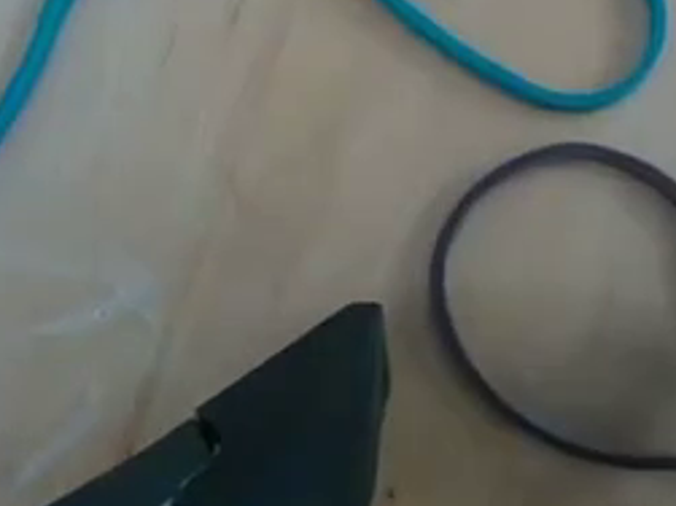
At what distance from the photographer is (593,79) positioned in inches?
4.45

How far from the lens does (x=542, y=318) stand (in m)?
0.109

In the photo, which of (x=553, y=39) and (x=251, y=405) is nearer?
(x=251, y=405)

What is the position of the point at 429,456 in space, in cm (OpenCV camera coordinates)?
(1.2, 2.5, 10.8)

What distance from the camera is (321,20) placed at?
11.7 centimetres

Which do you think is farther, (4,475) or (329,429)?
(4,475)

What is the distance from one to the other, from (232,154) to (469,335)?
0.038m

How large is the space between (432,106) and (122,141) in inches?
1.57

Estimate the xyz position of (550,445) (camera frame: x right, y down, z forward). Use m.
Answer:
(0.026, 0.024, 0.107)

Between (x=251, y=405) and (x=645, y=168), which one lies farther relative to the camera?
(x=645, y=168)

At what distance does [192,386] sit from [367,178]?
33 mm

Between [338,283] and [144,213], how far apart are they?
0.085ft

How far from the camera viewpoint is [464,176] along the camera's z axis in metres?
0.113

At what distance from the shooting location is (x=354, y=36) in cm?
11.6

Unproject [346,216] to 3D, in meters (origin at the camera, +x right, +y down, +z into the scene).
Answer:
(0.001, -0.005, 0.113)

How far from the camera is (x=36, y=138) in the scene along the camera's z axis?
0.386 ft

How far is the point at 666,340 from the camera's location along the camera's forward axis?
0.107 meters

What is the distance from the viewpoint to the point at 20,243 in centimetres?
11.6

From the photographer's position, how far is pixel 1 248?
11.6 centimetres
